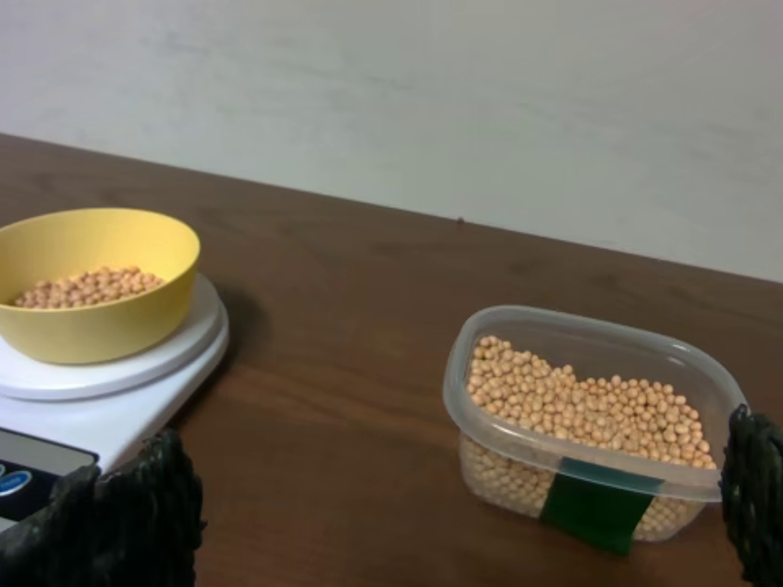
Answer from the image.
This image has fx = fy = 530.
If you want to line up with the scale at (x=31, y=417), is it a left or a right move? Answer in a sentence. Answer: Compared with the jaws, the scale is off to the left.
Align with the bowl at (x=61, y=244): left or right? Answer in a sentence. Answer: Horizontally, the bowl at (x=61, y=244) is offset from the gripper to the left.
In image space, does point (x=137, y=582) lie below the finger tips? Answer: Yes.
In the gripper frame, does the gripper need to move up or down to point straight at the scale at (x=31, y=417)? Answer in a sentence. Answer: In the gripper's own frame, the vertical direction toward the scale at (x=31, y=417) is down.
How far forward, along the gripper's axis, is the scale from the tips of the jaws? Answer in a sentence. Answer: Along the tool axis, the scale sits beyond the tool tip by 148 mm.
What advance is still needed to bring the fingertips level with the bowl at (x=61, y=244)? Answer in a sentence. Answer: The approach depth from the fingertips to the bowl at (x=61, y=244) is about 244 mm.
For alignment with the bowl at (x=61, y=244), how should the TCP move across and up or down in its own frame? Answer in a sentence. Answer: In the end effector's frame, pointing the fingers straight at the bowl at (x=61, y=244) calls for a shift of 247 mm to the left and 42 mm down.
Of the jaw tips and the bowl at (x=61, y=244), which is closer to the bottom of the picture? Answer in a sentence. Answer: The jaw tips are nearer the bottom of the picture than the bowl at (x=61, y=244).
